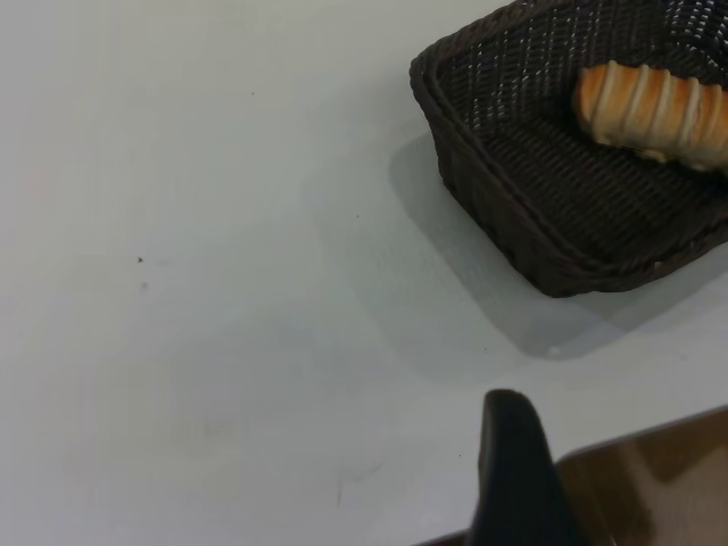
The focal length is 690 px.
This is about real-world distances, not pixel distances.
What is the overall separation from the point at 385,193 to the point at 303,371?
0.147 m

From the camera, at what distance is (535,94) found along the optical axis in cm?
52.8

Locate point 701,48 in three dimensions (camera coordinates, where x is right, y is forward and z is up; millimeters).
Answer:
(258, 551, 183)

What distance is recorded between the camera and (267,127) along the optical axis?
537 mm

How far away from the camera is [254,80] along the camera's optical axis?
1.832 ft

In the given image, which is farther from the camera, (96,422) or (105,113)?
(105,113)

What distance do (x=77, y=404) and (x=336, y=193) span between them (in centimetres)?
22.2

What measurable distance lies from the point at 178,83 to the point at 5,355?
244mm

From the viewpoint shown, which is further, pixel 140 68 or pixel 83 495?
pixel 140 68

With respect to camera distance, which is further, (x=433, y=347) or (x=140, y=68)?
(x=140, y=68)

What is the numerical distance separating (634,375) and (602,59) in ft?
0.819

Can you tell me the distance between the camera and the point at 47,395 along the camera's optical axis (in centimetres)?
44.1

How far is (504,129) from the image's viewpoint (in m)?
0.527

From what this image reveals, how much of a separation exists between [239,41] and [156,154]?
126mm

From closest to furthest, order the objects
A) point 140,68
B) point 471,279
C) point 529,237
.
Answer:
point 529,237 < point 471,279 < point 140,68

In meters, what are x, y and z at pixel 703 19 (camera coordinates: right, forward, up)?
(0.253, 0.536, 0.200)

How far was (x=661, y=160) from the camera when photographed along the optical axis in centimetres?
50.6

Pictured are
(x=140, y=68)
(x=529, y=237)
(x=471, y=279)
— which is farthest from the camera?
(x=140, y=68)

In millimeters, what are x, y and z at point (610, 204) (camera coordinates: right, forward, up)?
(168, 495, 55)

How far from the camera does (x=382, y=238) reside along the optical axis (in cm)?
49.0

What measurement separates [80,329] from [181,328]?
6.6 cm

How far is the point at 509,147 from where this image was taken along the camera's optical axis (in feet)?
1.706

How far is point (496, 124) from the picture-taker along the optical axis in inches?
20.67
